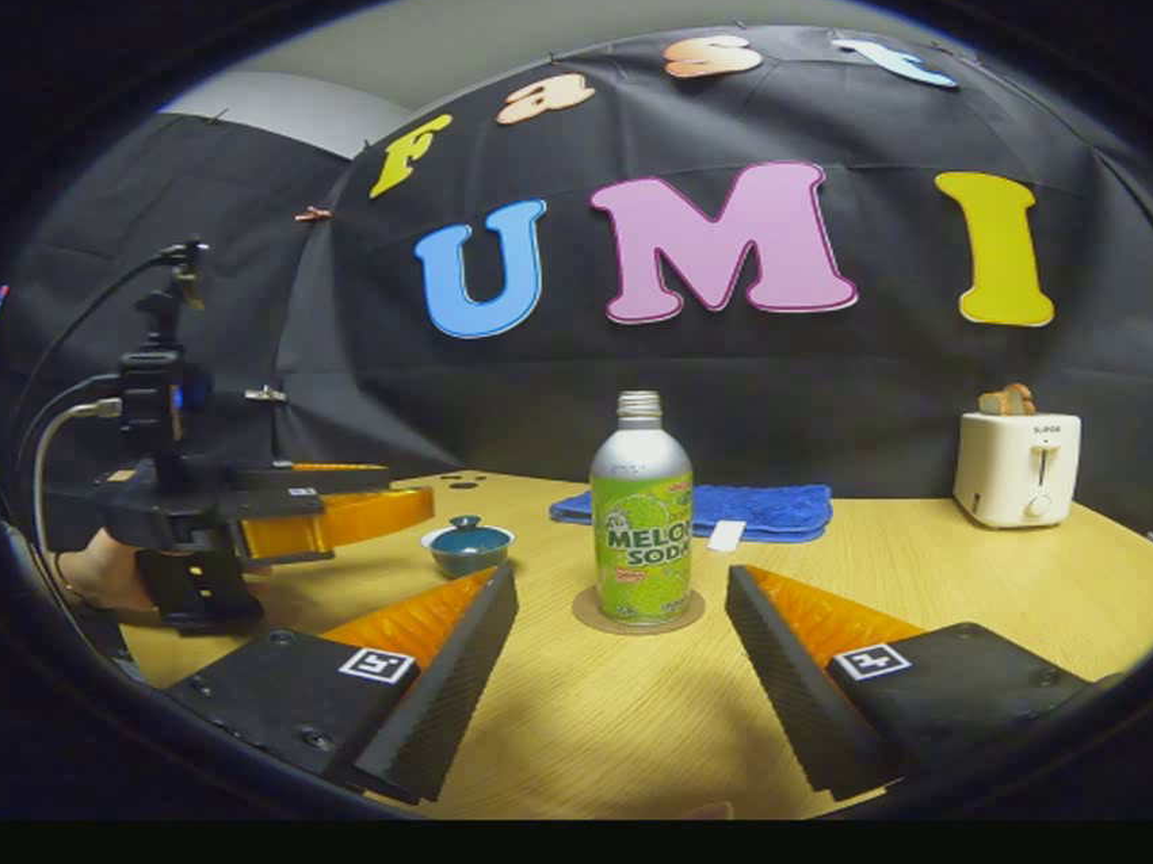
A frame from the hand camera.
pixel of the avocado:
Avocado not found.
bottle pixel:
x=642, y=511
